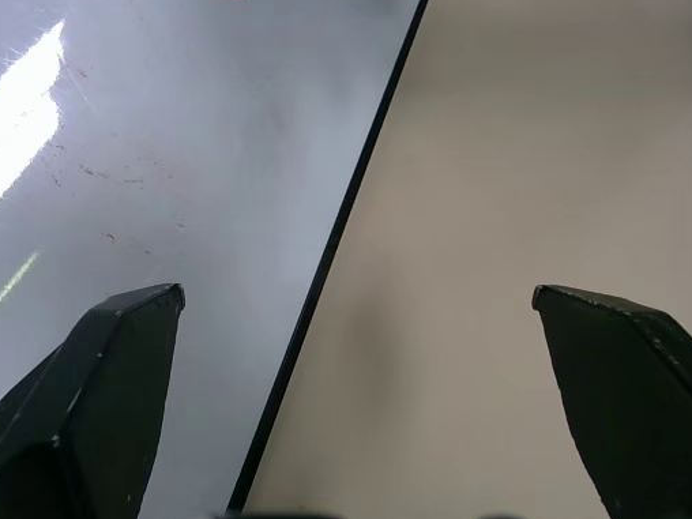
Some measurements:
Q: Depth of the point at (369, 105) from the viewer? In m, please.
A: 0.207 metres, roughly.
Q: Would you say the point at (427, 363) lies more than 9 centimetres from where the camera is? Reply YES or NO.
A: YES
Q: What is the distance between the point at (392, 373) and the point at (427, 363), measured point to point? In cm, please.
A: Best guess: 1.2 centimetres.
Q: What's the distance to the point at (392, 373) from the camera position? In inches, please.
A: I'd say 6.8 inches.
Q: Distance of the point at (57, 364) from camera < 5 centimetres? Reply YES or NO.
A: NO
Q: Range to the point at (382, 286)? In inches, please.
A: Close to 7.4 inches.
